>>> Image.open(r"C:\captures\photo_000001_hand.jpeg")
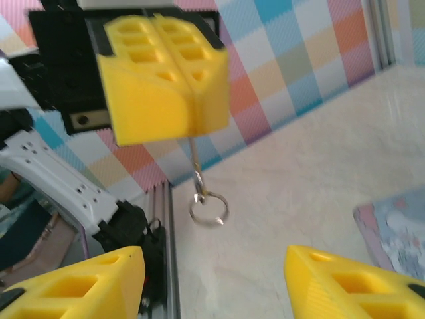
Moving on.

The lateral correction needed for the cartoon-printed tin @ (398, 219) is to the right.
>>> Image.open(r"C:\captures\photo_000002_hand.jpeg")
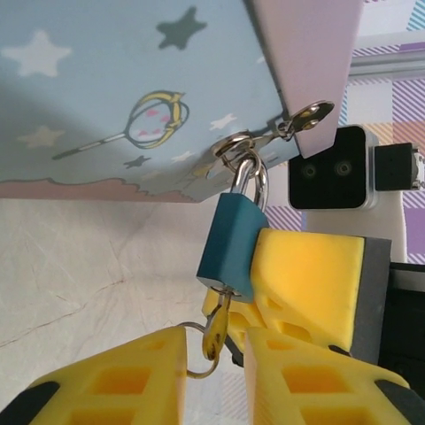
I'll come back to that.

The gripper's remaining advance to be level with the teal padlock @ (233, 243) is 0.7 centimeters.
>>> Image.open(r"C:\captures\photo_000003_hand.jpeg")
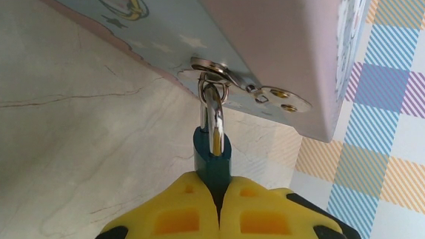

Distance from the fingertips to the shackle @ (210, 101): 3.1 centimeters.
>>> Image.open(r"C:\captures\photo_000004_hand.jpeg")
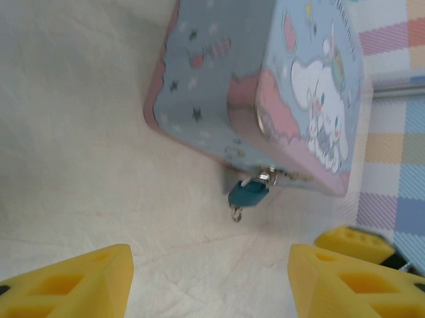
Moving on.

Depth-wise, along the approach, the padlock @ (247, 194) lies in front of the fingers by 9.7 centimeters.
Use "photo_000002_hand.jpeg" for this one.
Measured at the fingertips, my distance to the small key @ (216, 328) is 0.6 centimeters.
